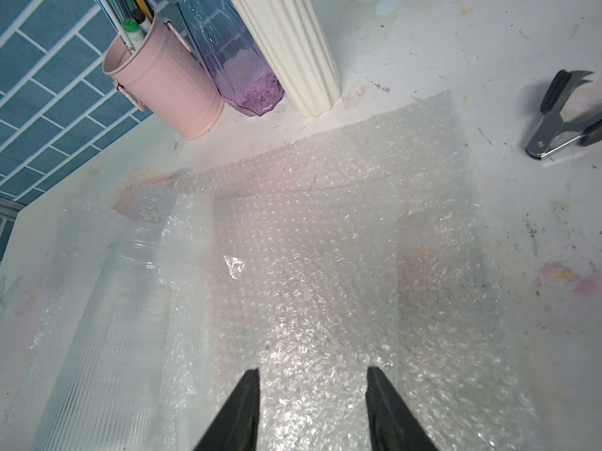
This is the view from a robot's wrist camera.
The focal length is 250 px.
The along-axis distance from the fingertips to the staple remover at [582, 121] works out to 14 cm.
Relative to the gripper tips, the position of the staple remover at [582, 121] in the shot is higher.
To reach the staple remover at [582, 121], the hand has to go right.
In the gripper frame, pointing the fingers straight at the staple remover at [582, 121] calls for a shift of 20 cm to the right and 7 cm up.
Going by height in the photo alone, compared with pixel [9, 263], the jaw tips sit lower.
